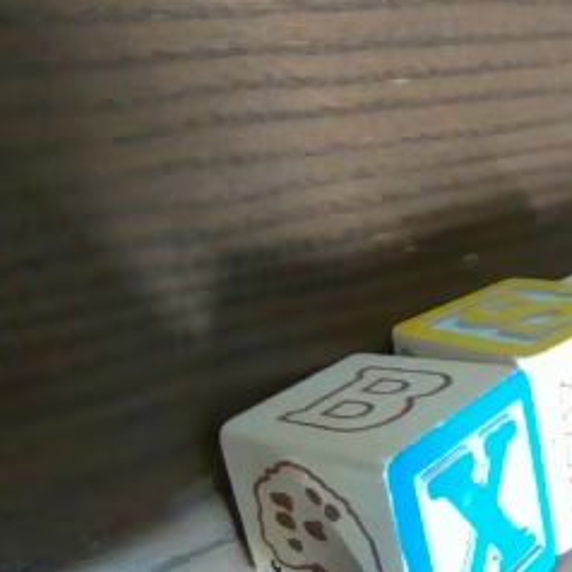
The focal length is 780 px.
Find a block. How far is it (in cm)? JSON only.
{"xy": [383, 460], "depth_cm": 8.5}
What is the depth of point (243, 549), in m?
0.116
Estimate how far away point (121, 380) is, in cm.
10.2
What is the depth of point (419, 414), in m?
0.093
